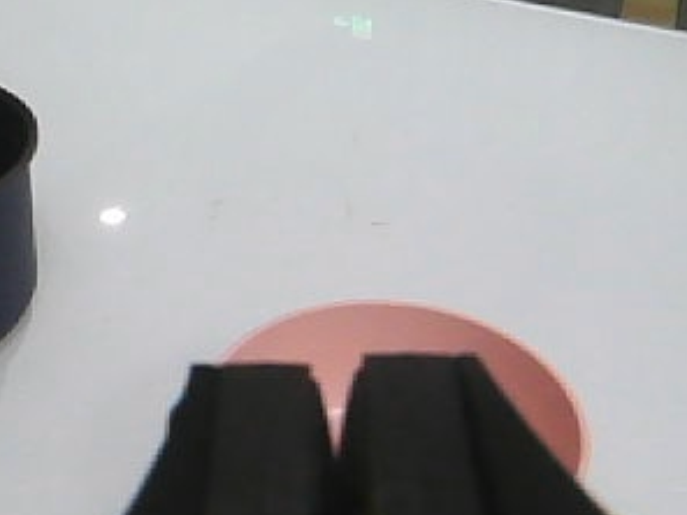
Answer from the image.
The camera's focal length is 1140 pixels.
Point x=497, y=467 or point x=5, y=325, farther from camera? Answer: point x=5, y=325
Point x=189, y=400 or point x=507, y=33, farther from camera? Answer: point x=507, y=33
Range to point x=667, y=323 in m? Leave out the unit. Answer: 0.565
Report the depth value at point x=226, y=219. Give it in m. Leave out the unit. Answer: 0.625
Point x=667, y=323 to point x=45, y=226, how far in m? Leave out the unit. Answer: 0.322
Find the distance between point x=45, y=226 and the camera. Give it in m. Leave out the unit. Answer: 0.610
